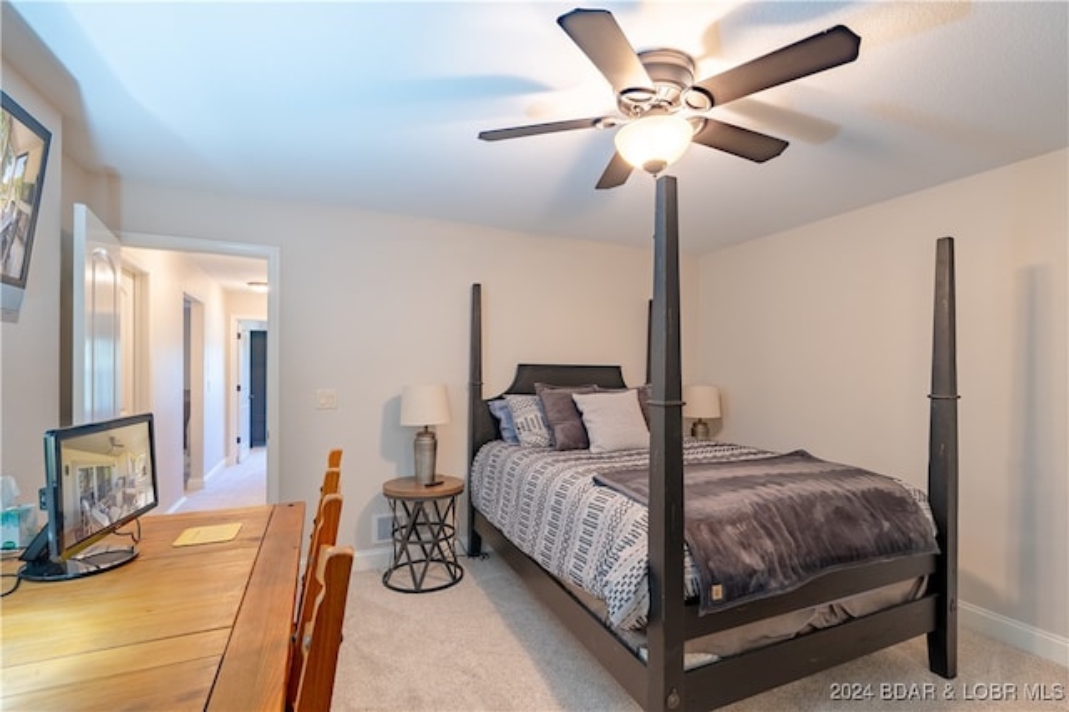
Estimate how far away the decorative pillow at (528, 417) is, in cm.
330.7
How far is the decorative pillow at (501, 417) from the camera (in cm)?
343.2
